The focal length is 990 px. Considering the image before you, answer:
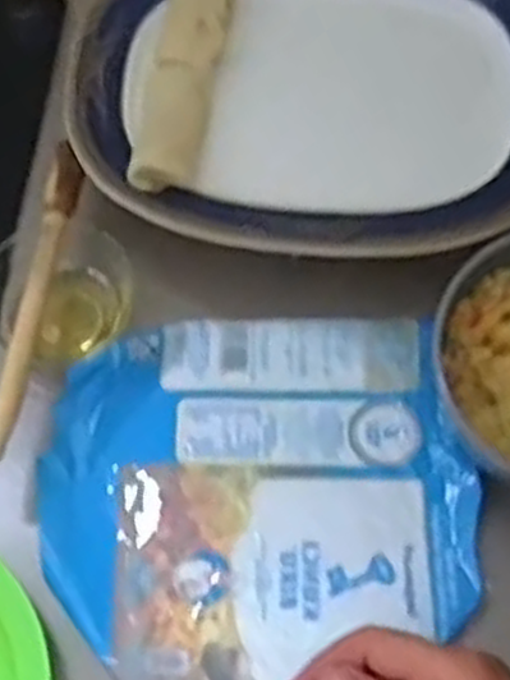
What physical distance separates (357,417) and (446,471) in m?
0.061

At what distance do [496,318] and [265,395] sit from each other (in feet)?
0.455

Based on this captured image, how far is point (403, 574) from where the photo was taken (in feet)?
1.815

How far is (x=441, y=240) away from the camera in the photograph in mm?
597

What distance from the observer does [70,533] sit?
55.4 centimetres

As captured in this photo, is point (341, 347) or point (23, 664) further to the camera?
point (341, 347)

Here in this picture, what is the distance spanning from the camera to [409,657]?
0.452 metres

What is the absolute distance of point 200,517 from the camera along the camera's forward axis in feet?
1.851

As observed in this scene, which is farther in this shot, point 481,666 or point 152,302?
point 152,302

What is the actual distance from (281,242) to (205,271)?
0.054 metres

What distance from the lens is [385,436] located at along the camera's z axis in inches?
23.34

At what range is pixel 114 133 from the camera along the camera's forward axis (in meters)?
0.607

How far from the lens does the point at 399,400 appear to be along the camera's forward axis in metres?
0.596

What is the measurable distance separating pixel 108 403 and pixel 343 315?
15.5 cm

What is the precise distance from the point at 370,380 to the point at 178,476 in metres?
0.130

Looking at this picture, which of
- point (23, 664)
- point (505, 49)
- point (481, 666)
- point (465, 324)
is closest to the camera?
point (481, 666)

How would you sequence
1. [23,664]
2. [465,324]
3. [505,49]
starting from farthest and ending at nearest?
1. [505,49]
2. [465,324]
3. [23,664]

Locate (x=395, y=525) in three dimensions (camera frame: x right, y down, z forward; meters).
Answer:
(0.081, 0.107, 0.569)

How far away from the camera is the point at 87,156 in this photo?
1.945ft

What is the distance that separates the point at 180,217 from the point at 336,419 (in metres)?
0.150

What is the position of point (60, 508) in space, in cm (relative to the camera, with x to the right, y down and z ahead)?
(-11.1, 9.6, 55.7)

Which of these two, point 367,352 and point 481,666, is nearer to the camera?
point 481,666

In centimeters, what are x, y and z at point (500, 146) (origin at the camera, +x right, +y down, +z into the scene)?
(14.5, -11.2, 62.6)
